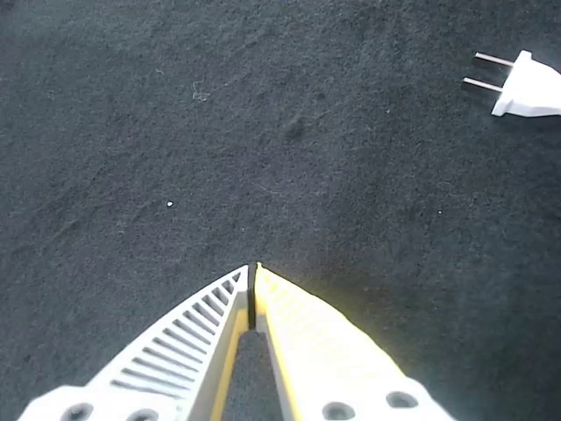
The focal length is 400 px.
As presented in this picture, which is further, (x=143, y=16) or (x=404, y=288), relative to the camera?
(x=143, y=16)

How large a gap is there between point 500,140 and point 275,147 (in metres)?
0.09

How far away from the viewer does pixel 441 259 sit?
0.485ft

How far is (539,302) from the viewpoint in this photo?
0.452 feet

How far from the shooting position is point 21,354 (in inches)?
6.66

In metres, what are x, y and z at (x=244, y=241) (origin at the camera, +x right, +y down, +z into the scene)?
(-0.011, 0.015, 0.164)

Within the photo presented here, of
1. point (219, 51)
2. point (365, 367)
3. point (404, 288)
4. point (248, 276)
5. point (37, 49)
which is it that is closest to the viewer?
point (365, 367)

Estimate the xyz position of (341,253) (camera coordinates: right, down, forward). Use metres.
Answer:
(0.028, 0.019, 0.155)

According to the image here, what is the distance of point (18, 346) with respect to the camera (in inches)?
6.72

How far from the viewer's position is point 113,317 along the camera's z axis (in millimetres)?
166

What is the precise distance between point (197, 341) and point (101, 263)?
10.0cm

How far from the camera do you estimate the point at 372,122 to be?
168 millimetres

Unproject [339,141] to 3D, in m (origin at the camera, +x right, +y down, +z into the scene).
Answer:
(0.029, -0.027, 0.168)

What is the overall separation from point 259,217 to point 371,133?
5.9 cm

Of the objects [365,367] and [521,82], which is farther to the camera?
[521,82]

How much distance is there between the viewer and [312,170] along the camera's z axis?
167mm

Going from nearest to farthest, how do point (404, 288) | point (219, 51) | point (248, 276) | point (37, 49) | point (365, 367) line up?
point (365, 367) → point (248, 276) → point (404, 288) → point (219, 51) → point (37, 49)

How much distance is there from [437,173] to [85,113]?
166 millimetres

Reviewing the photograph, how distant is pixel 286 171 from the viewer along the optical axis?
0.17 meters

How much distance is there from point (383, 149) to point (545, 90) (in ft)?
0.20

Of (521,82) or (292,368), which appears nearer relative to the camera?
(292,368)

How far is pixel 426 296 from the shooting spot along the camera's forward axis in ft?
0.48

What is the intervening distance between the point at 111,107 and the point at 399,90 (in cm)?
13.5
